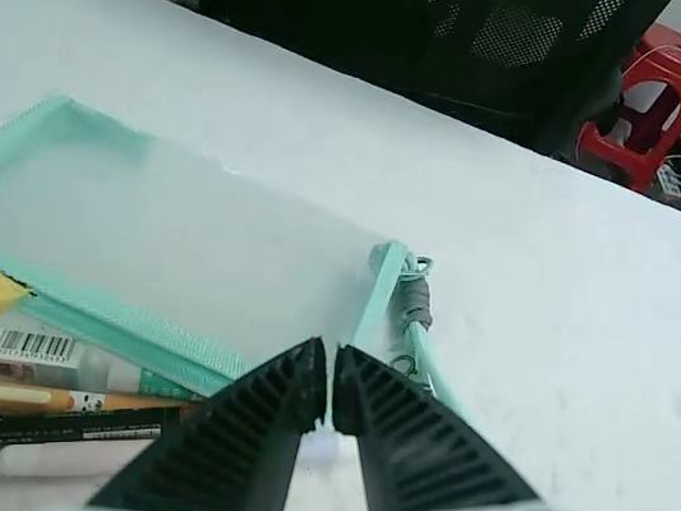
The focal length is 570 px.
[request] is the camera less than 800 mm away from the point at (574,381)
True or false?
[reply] true
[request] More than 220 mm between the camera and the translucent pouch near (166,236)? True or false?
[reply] true
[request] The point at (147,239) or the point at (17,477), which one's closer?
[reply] the point at (17,477)
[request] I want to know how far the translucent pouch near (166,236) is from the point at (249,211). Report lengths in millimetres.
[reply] approx. 50 mm
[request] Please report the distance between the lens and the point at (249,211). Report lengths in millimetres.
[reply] approx. 332 mm
